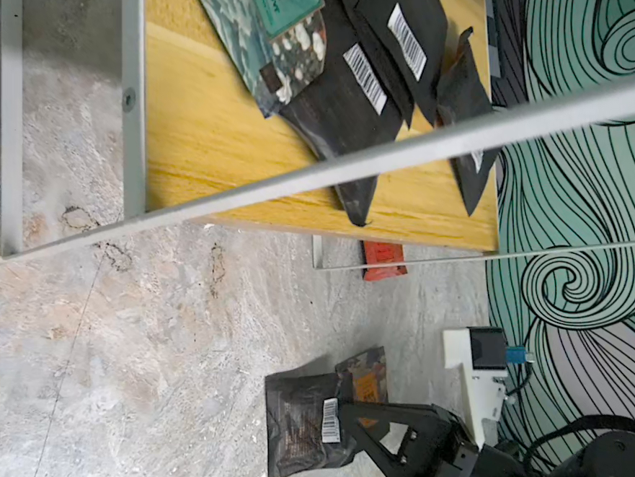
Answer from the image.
From the viewpoint of this photo, the black tea bag seen at x=300, y=441 is 42.7 cm away.
From the viewpoint of this photo, the spot at pixel x=242, y=474 is 37.4 cm away.
Along the camera's viewing axis, the spot at pixel x=272, y=136 is 19.7 cm out.
The spot at pixel x=458, y=1 is more remote from the camera than the spot at pixel x=169, y=37 by 19.2 cm.
Taking depth into account, the black tea bag seen at x=300, y=441 and the spot at pixel x=242, y=474 are 6.9 cm apart.
Out of the spot at pixel x=168, y=392 and the spot at pixel x=585, y=145, closest to the camera is the spot at pixel x=168, y=392.
